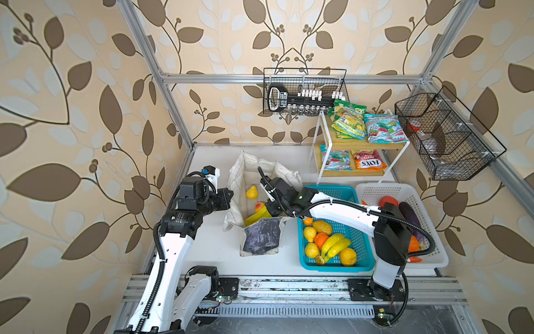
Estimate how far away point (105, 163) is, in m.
0.658
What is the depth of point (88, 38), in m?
0.603
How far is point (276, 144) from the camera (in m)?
1.279
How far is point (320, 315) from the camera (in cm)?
71.1
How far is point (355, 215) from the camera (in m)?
0.505
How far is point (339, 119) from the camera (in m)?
0.767
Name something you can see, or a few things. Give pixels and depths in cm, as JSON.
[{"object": "linear rail base", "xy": [262, 297], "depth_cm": 74.1}, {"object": "yellow banana bunch front", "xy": [334, 244], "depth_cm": 78.7}, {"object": "plastic bottle red cap", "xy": [413, 125], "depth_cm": 82.4}, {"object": "black white tool set", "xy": [279, 98], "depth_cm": 85.0}, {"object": "yellow green candy bag", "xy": [350, 120], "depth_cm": 76.6}, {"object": "teal candy bag", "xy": [382, 129], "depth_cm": 76.7}]
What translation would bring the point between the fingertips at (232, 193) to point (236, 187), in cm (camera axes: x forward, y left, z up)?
4.4, -0.5, 1.6
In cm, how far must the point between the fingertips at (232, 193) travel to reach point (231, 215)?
8.6
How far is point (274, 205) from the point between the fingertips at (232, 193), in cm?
15.9
